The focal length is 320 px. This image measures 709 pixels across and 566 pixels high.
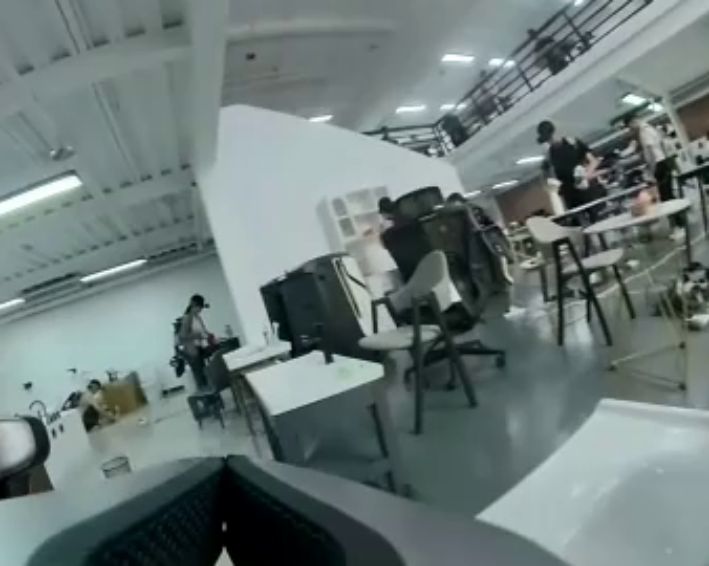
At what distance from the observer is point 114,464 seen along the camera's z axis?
1.679m

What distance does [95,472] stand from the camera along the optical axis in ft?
6.634

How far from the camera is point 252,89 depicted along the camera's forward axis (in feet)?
20.986

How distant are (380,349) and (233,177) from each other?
2941 mm

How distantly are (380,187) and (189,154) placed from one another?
2613 millimetres

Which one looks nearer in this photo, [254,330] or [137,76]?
[137,76]

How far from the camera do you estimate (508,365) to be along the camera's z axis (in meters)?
2.016

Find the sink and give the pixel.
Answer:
(609,506)

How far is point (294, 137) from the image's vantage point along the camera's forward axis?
4.180 m

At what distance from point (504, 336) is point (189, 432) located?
316.9cm

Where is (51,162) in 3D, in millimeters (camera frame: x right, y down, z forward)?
(-2419, -1118, 1761)

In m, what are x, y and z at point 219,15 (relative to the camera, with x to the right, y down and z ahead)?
(-0.584, -1.468, 1.332)

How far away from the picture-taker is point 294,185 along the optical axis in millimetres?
4009

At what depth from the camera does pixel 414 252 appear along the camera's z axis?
1938 mm

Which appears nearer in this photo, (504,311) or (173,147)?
(173,147)

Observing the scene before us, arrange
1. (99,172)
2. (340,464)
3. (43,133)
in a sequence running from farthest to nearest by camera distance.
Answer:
(99,172) > (43,133) > (340,464)

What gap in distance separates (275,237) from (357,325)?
5.224ft

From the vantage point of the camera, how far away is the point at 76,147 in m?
1.831
